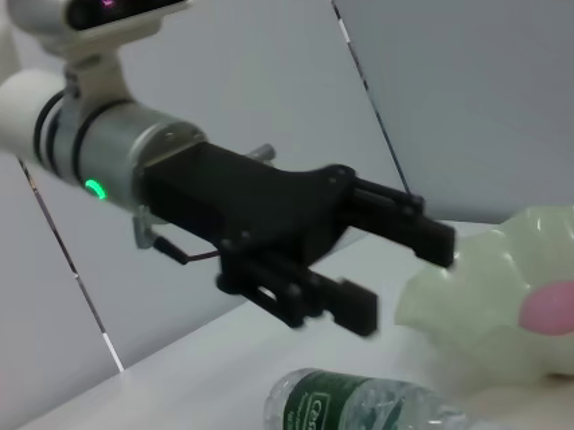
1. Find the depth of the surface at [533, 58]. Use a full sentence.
Relative to the camera, the surface at [533, 58] sits at a depth of 71.2 centimeters.
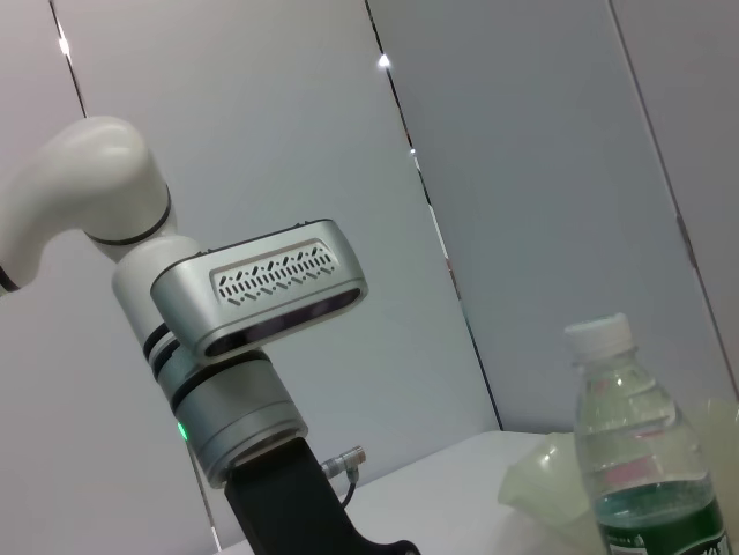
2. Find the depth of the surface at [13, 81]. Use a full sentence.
Relative to the camera, the surface at [13, 81] sits at a depth of 81.6 centimeters.
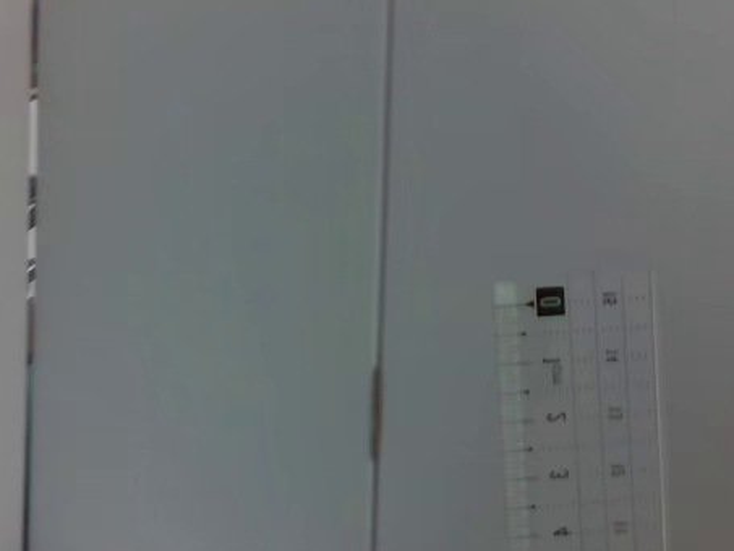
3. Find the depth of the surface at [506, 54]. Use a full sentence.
Relative to the camera, the surface at [506, 54] sits at a depth of 44.6 centimeters.
